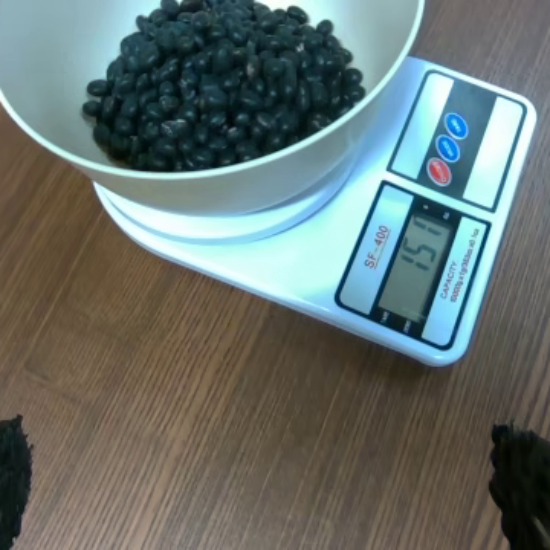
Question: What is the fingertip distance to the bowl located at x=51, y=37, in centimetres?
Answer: The separation between the fingertips and the bowl located at x=51, y=37 measures 21.2 centimetres.

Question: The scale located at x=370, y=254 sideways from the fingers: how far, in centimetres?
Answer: To line the gripper up with the scale located at x=370, y=254, it needs to move 4.6 centimetres right.

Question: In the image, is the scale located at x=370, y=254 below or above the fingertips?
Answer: The scale located at x=370, y=254 appears above the fingertips in the image.

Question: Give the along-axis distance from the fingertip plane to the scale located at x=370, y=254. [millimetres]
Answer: The forward distance from the fingertips along the approach axis to the scale located at x=370, y=254 is 141 millimetres.

